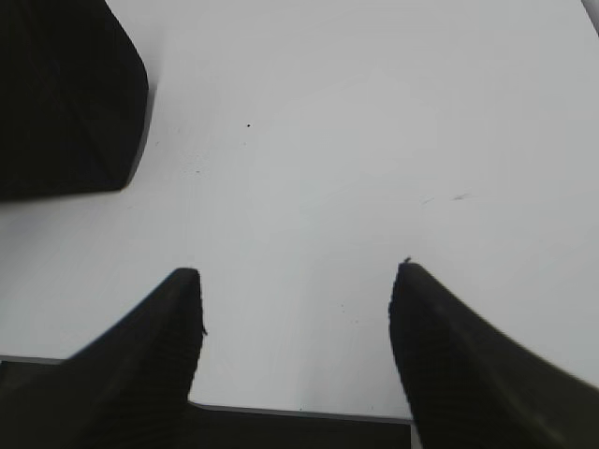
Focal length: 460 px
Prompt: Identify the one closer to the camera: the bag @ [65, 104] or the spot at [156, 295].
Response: The spot at [156, 295]

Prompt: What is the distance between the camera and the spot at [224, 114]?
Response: 0.461 metres

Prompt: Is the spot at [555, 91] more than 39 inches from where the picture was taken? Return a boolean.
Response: False

